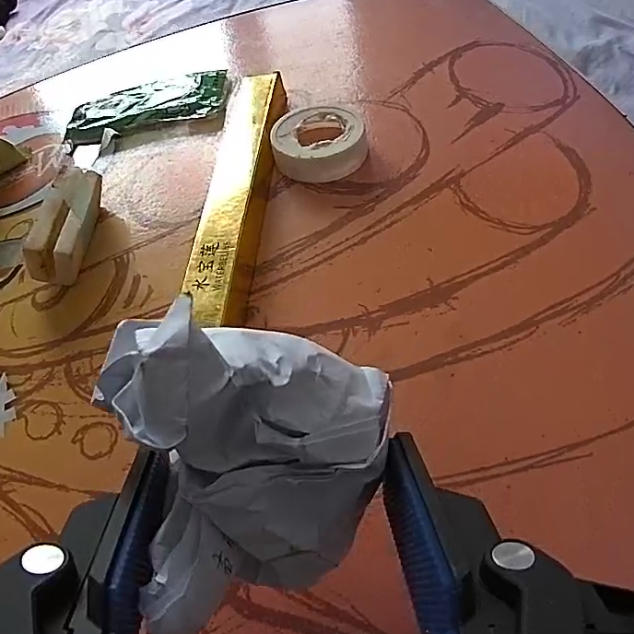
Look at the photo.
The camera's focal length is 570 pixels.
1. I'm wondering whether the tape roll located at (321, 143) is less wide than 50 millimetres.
yep
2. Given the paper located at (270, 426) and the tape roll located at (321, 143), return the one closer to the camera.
the paper
